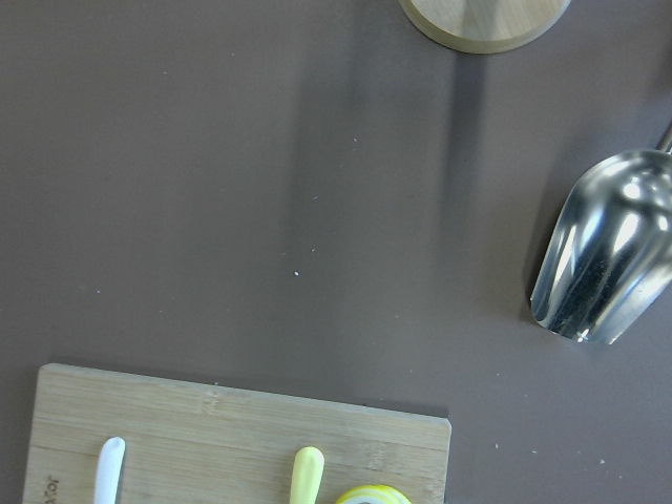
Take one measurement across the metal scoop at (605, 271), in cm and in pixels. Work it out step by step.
Real span ≈ 14.4 cm
Edge pixels: (582, 340), (649, 149)
Span in pixels = √((649 − 582)² + (340 − 149)²) = 202 px
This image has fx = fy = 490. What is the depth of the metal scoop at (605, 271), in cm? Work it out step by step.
Depth = focal length × real span / span in pixels = 490 × 14.4 / 202 = 34.9 cm
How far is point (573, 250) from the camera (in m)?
0.356
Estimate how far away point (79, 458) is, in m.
0.382
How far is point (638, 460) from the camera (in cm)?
37.2
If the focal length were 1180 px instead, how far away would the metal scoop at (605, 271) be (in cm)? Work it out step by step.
Depth = focal length × real span / span in pixels = 1180 × 14.4 / 202 = 84.1 cm
